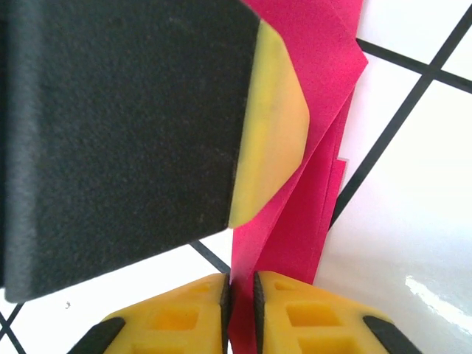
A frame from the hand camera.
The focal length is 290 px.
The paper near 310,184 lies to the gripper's right.
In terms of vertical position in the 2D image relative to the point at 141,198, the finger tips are further down.
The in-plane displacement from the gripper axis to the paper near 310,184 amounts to 2.3 cm right and 2.6 cm up.
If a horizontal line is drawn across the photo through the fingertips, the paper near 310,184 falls above it.
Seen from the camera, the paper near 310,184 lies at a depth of 10.0 cm.
